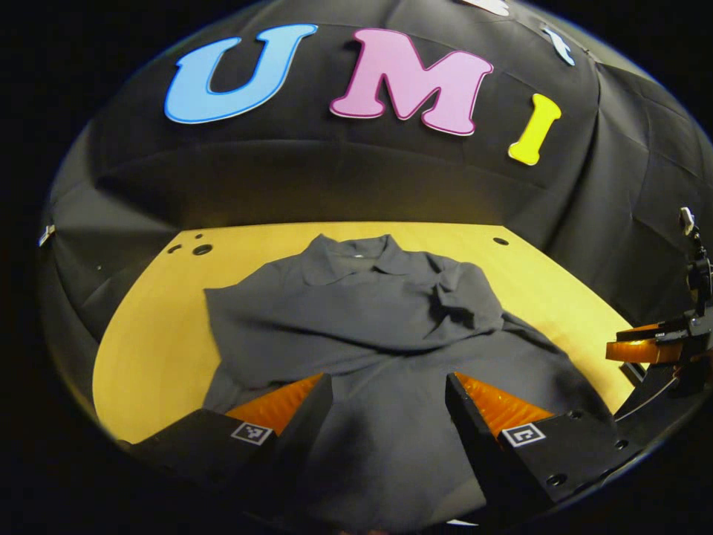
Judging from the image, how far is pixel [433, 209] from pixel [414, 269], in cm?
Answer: ~31.7 centimetres
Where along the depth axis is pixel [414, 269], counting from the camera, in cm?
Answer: 43.7 centimetres or so.
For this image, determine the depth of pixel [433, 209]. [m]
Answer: Looks like 0.655 metres.
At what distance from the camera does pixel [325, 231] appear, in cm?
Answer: Estimated at 59.7 centimetres.
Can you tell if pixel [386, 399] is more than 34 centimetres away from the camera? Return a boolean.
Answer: False
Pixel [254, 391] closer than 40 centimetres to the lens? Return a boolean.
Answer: True
